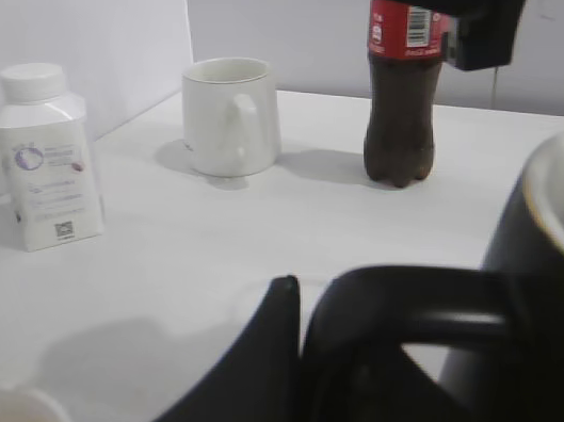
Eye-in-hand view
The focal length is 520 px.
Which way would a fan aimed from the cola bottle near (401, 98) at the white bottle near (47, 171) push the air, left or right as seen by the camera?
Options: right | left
left
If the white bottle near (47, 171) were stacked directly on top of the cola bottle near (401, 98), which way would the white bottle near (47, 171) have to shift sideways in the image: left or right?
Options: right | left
right
